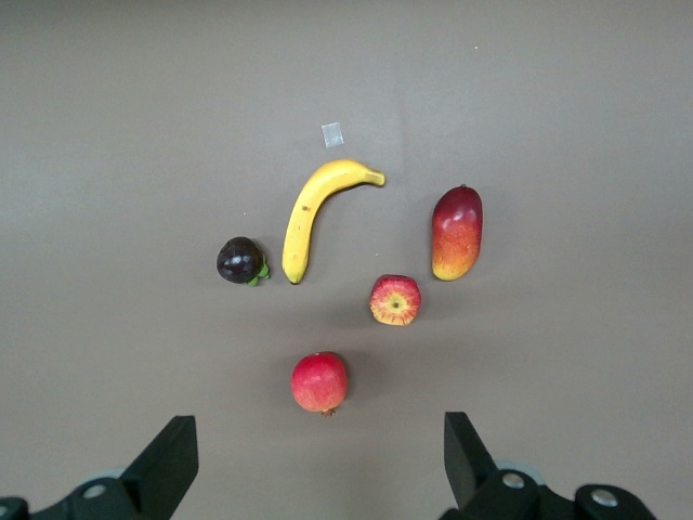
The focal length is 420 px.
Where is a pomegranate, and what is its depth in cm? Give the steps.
Location: (321, 382)
Edge pixels: (319, 353), (319, 412)
Size in pixels = 412 - 353 = 59 px
Physical size ≈ 7.6 cm
Depth = focal length * physical size / size in pixels = 420 * 7.6 / 59 = 54.1 cm
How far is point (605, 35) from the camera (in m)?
0.520
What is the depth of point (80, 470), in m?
0.664
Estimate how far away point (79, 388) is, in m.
0.643
